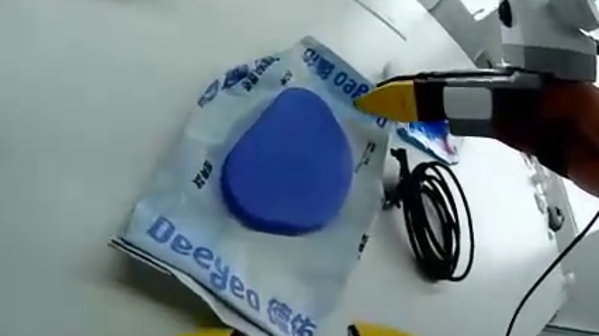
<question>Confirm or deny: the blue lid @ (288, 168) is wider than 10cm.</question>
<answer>no</answer>
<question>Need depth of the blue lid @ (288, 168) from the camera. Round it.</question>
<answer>roughly 0.16m</answer>
